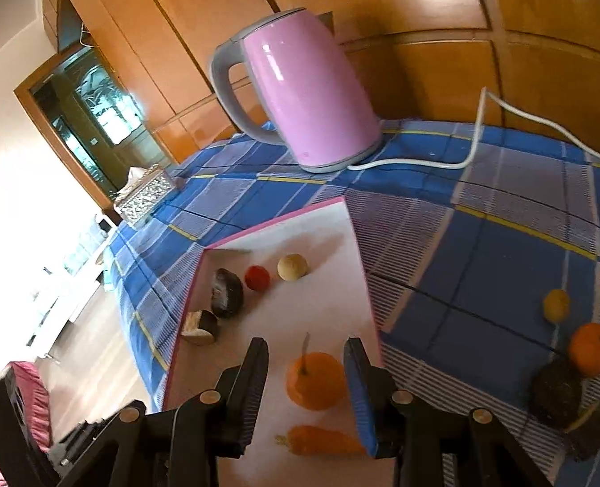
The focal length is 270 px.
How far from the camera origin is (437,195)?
0.881 feet

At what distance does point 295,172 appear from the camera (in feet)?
1.42

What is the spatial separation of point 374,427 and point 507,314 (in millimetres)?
166

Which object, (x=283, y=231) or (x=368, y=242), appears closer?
(x=368, y=242)

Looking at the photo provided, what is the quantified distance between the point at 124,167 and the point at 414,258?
4528 millimetres

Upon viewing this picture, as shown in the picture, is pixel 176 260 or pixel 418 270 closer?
pixel 418 270

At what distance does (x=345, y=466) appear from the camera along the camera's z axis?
0.426ft

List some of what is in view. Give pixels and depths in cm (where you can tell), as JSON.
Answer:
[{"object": "stemmed orange", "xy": [313, 379], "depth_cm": 15.3}, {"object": "small yellow fruit", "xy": [556, 304]}, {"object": "pink kettle", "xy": [307, 91], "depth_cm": 31.4}, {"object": "dark fruit", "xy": [556, 391]}]

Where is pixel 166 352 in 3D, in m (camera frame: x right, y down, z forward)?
(-0.157, 0.124, 0.275)

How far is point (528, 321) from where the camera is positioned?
146 millimetres

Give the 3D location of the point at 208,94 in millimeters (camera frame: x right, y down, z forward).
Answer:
(-294, -489, 758)

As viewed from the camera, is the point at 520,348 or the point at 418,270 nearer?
the point at 520,348

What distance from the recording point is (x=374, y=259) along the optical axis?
24.7 centimetres

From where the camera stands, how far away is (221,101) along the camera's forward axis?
35.3cm

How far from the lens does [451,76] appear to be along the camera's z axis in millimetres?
324

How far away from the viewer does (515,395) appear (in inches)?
4.65

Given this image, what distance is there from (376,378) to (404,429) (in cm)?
2.6

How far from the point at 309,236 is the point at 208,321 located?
14.0cm
